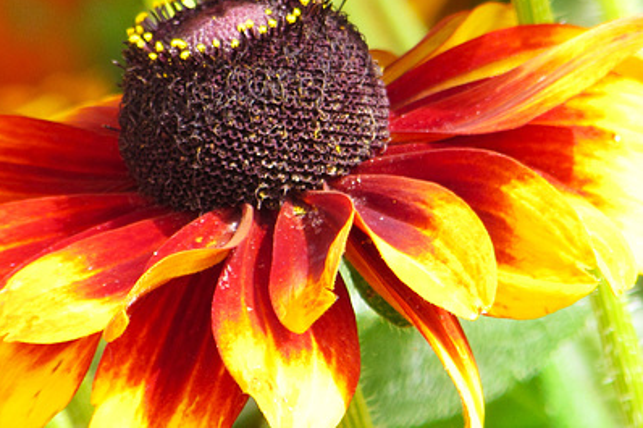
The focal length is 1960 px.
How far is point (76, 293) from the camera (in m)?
0.143
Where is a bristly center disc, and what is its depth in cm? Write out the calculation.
Pixel: (249, 94)
Endpoints: (120, 123), (375, 65)
Size in the image = sqrt((375 - 120)^2 + (123 - 65)^2) = 262 px
Actual size: about 2.1 cm
Depth = focal length * actual size / size in the image = 1960 * 2.1 / 262 = 15.7 cm
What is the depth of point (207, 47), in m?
0.156
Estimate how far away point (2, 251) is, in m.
0.155
